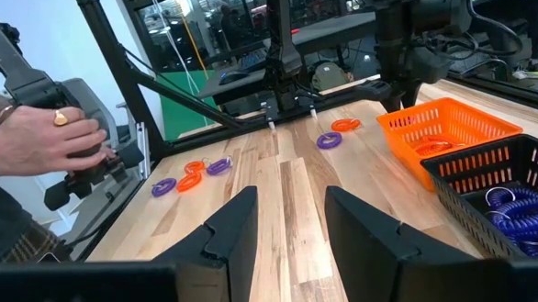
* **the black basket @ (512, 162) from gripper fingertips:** 32 cm.
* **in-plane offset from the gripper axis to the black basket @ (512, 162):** Right 25 cm / down 7 cm.
